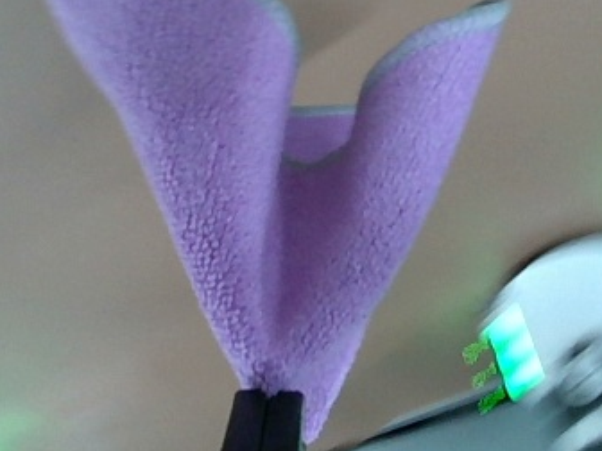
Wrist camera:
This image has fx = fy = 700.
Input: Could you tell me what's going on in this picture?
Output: A black gripper is pinching a fuzzy purple cloth with grey edging above a blurry brownish surface, with a bright green glow off to the right.
Input: How far is the point at (180, 383) away from the towel at (258, 215) (m)?
Output: 0.646
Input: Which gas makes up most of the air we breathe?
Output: Nitrogen
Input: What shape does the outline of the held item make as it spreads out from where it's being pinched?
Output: Roughly a V shape
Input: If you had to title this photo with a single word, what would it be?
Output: Cloth
